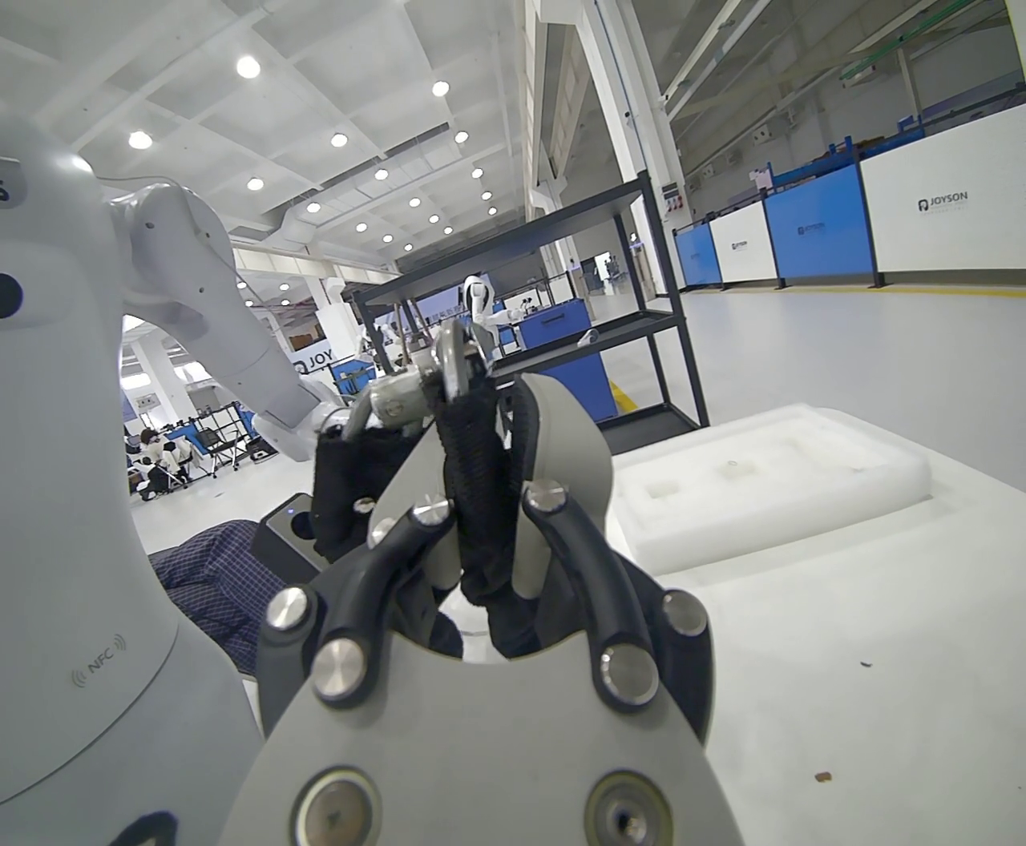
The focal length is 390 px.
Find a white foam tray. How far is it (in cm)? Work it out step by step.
Location: (789, 474)
Edge pixels: (617, 521), (899, 443)
Size in the image = √((899 − 617)² + (521 − 443)²) = 293 px
Actual size ≈ 30.8 cm
Depth = focal length × actual size ÷ size in the image = 390 × 30.8 ÷ 293 = 41.0 cm
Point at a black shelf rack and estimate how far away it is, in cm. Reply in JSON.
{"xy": [643, 427], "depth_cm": 121.5}
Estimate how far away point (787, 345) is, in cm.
258.5
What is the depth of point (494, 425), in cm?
10.4
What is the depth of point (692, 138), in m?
5.650
